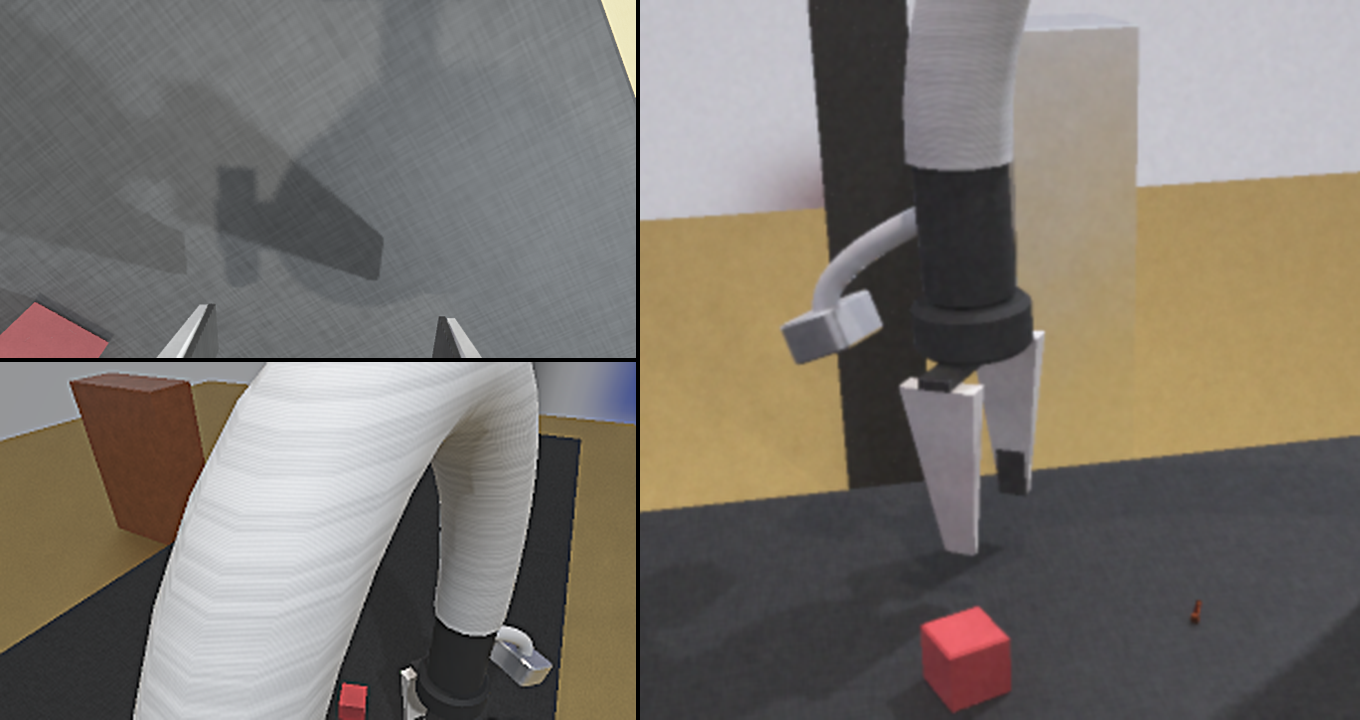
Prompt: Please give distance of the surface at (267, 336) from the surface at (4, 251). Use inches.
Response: My estimate is 3.9 inches.

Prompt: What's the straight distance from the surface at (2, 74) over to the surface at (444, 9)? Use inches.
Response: Around 5.0 inches.

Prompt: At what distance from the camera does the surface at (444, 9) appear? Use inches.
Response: The depth is 4.1 inches.

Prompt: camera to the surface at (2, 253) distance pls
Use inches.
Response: 5.4 inches from the camera.

